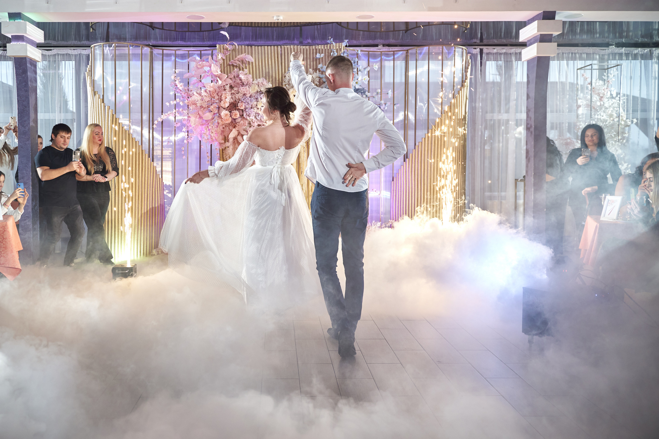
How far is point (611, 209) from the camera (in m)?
4.340
